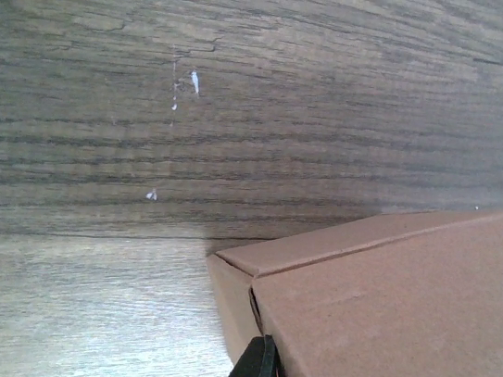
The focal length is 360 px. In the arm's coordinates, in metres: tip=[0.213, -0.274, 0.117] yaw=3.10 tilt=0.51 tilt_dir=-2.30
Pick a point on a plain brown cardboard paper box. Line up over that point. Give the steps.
Plain brown cardboard paper box: pixel (394, 314)
Spot straight below the gripper: (261, 331)
Offset right in the picture ≈ 0.025 m
Offset up in the picture ≈ 0.012 m
Picture right, in the arm's axes = (cos(yaw), sin(yaw)) = (cos(3.10), sin(3.10)) = (-0.999, 0.042)
Picture up, in the arm's axes = (-sin(yaw), cos(yaw)) = (-0.042, -0.999)
Move = offset right * picture right + offset up * picture up = 0.025 * (-0.999, 0.042) + 0.012 * (-0.042, -0.999) = (-0.025, -0.011) m
Target = tip + move = (0.213, -0.274) + (-0.025, -0.011) = (0.188, -0.285) m
Length of the move = sqrt((-0.025)^2 + (-0.011)^2) = 0.027 m
Lined up before the move (within 0.02 m)? 0.027 >= 0.02, so no
